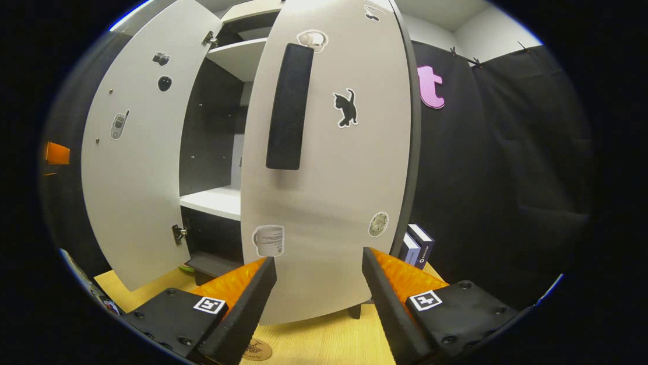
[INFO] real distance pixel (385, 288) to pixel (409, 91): 37.1 cm
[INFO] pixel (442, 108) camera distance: 73.6 cm
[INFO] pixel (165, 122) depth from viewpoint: 25.9 cm
